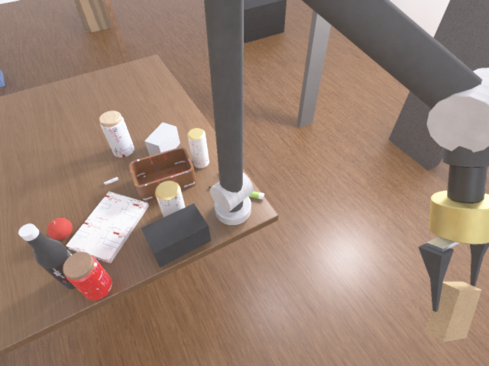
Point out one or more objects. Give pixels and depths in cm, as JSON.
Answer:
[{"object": "jar", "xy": [87, 275], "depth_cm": 70.3}, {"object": "can", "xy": [169, 197], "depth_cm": 83.1}]

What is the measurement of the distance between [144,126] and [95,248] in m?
0.521

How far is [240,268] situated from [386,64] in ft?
4.510

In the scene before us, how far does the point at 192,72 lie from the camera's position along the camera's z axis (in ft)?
9.303

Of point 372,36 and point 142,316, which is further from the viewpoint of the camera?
point 142,316

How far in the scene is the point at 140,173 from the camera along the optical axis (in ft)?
3.364

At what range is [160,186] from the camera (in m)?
0.856

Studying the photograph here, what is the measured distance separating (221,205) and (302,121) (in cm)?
158.2

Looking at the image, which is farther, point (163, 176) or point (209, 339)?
point (209, 339)

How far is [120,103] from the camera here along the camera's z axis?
1299mm

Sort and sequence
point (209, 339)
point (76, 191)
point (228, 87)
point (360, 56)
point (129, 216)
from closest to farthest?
point (228, 87) < point (129, 216) < point (76, 191) < point (209, 339) < point (360, 56)

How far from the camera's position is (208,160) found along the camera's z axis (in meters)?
1.085

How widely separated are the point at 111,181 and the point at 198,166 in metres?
0.278

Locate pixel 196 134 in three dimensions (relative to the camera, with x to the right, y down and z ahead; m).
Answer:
(-0.144, -0.147, 0.969)

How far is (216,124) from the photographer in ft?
2.202

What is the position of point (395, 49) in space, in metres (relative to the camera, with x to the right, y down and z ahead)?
(0.186, -0.164, 0.395)

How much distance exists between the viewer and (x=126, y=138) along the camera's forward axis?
1.053 meters

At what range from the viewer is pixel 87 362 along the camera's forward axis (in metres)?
1.371
